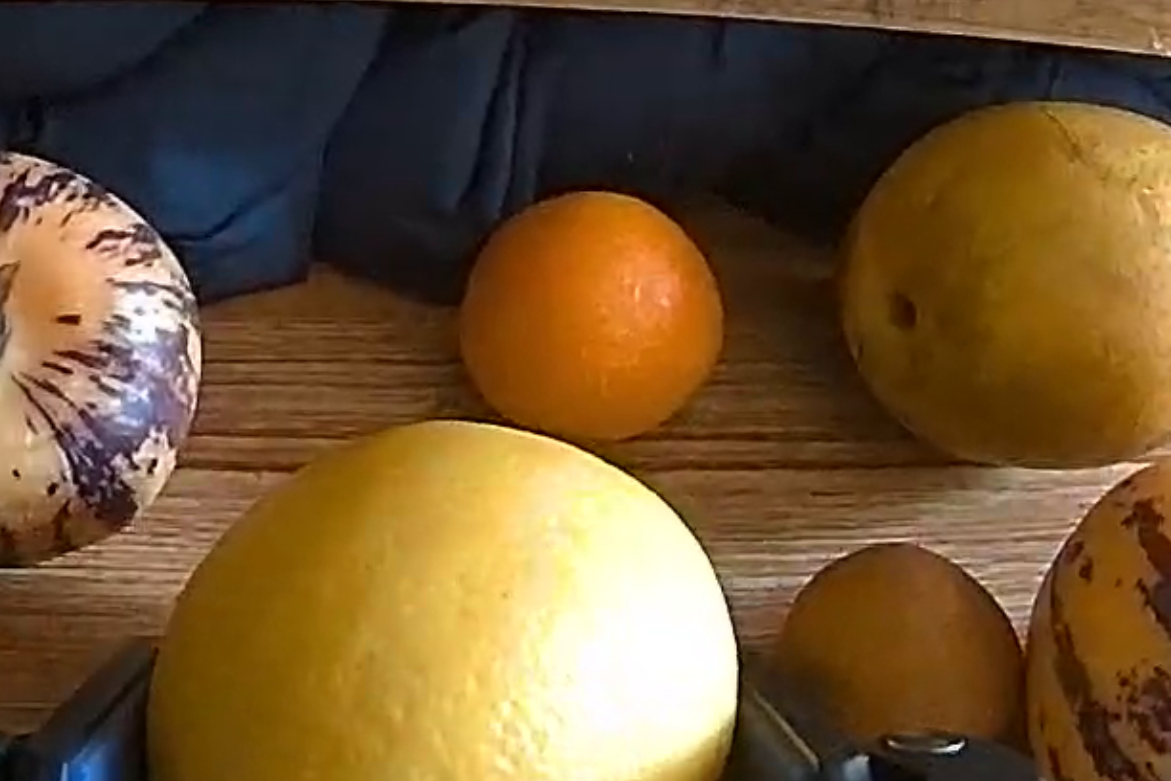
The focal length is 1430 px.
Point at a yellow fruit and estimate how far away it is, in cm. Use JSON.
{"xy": [442, 688], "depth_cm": 10.8}
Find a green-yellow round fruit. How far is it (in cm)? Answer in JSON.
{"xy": [1059, 282], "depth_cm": 16.9}
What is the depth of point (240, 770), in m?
0.11
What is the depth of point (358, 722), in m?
0.11
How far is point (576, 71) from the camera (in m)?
0.20
